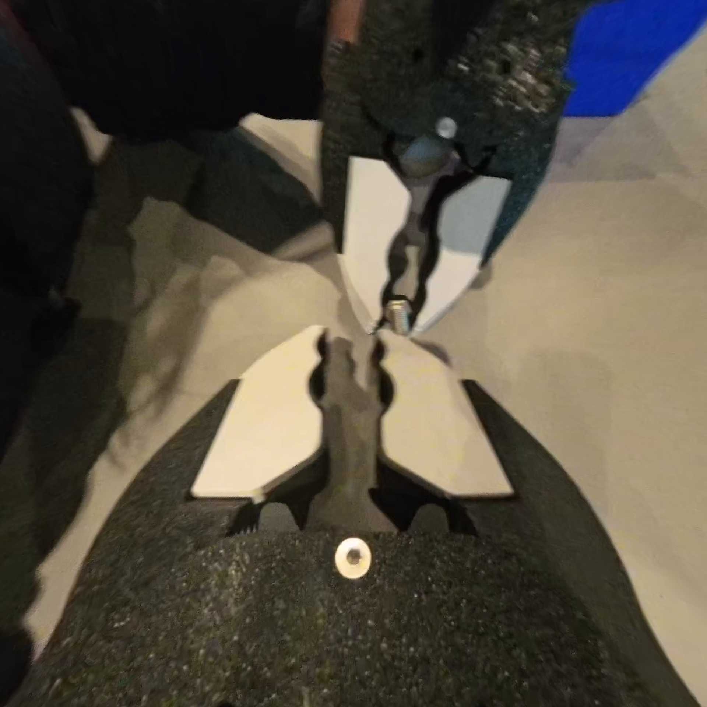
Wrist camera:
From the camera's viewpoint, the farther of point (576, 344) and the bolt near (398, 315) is point (576, 344).
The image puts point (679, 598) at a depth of 14.6 centimeters.
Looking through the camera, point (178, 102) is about 18.3 centimeters away.
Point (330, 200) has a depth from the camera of 12.8 centimeters.
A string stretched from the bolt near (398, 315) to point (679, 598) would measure 19.6 centimeters.
